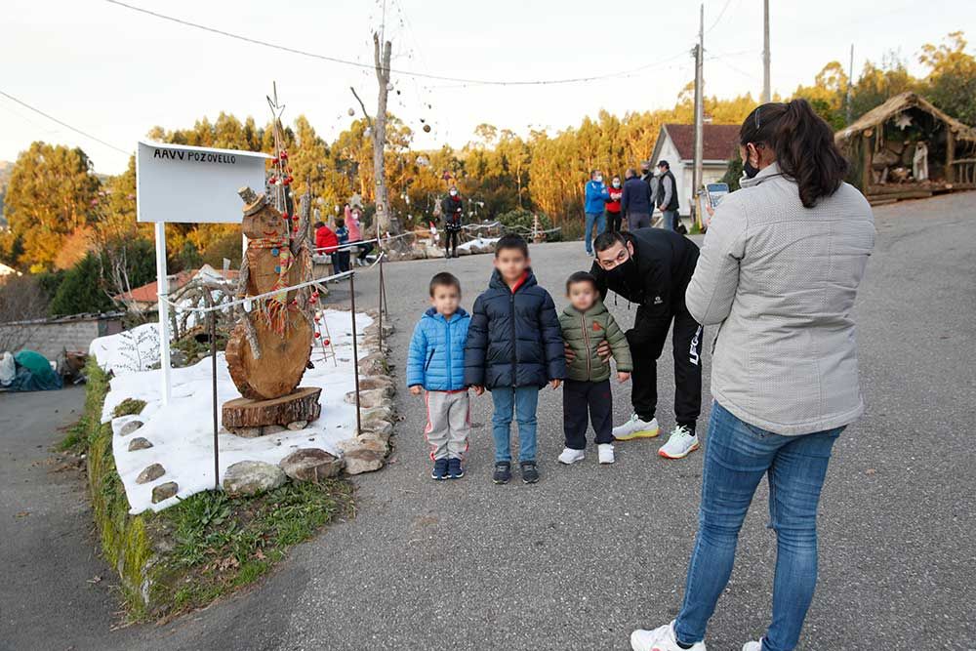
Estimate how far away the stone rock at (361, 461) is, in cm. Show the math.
Endpoints: (343, 464), (385, 456)
True size ≈ 28.4 cm
Size in the image = √((385 - 343)² + (464 - 456)²) = 43 px
Focal length ≈ 720 px
Distance = focal length · true size / size in the image = 720 · 28.4 / 43 = 475.5 cm
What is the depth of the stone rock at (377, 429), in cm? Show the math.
Endpoints: (362, 425), (393, 432)
True size ≈ 23.9 cm
Size in the image = √((393 - 362)² + (432 - 425)²) = 32 px
Distance = focal length · true size / size in the image = 720 · 23.9 / 32 = 537.8 cm
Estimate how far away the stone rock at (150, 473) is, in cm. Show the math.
Endpoints: (136, 482), (162, 466)
True size ≈ 20.3 cm
Size in the image = √((162 - 136)² + (482 - 466)²) = 31 px
Distance = focal length · true size / size in the image = 720 · 20.3 / 31 = 471.5 cm
